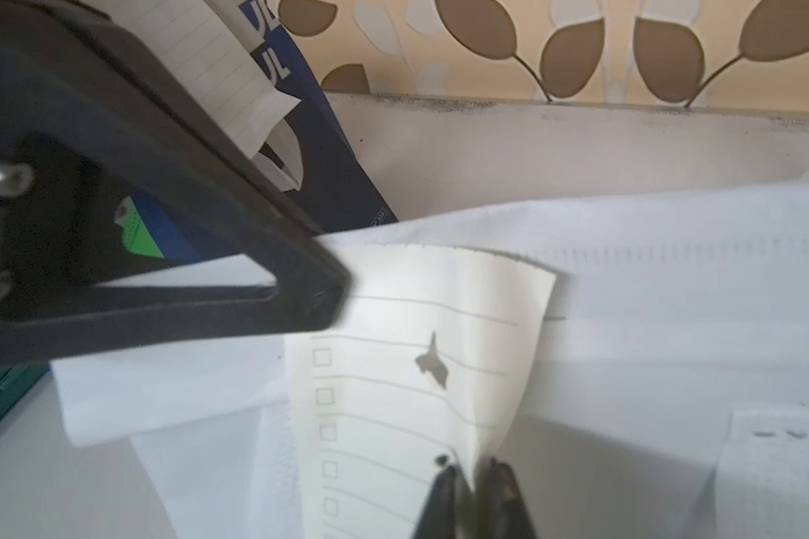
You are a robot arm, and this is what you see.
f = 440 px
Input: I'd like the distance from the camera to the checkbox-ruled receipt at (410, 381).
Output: It's 115 mm away.
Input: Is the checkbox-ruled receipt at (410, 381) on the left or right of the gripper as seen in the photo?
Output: Pretty sure it's left.
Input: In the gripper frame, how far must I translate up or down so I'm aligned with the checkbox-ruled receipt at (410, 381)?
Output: About 7 mm up.
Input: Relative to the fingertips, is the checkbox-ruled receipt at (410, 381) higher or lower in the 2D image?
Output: The checkbox-ruled receipt at (410, 381) is higher in the 2D image.
